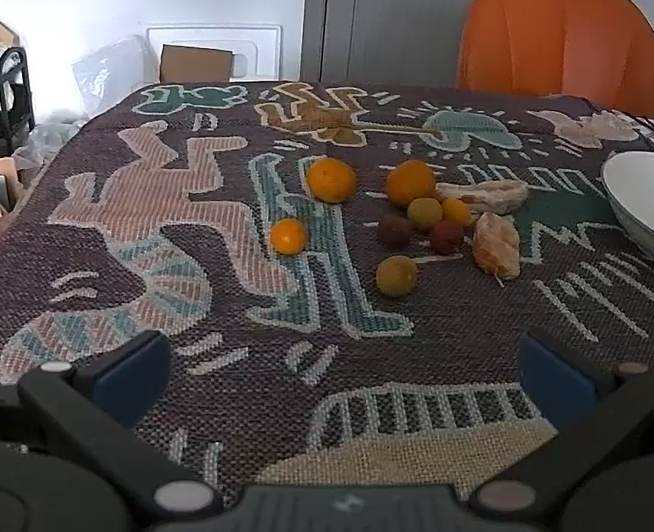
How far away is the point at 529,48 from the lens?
886 mm

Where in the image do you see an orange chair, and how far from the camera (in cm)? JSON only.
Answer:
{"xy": [565, 47], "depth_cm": 91.2}

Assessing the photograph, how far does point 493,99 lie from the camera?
665mm

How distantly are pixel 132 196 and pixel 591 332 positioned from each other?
0.348 meters

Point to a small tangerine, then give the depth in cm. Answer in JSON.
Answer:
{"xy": [289, 235], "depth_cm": 36.5}

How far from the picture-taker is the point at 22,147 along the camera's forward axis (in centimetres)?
160.0

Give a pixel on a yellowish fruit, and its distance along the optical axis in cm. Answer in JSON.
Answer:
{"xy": [396, 276], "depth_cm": 33.7}

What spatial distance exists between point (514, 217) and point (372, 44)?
151.7cm

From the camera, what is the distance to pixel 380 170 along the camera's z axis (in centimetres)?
47.9

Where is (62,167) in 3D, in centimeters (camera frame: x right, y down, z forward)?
(-23.9, -8.3, 45.1)

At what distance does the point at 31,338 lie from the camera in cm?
28.2

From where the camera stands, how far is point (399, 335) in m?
0.320

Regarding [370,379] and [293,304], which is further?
[293,304]

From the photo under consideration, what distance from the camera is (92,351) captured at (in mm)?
285

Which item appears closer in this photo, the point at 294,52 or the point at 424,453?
the point at 424,453

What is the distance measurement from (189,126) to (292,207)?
18.7 cm

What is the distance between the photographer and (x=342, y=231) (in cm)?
39.9

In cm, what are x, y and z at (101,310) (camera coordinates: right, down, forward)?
(-13.6, 2.9, 31.4)

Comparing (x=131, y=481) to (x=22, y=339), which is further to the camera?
(x=22, y=339)

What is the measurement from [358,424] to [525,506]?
0.211 meters
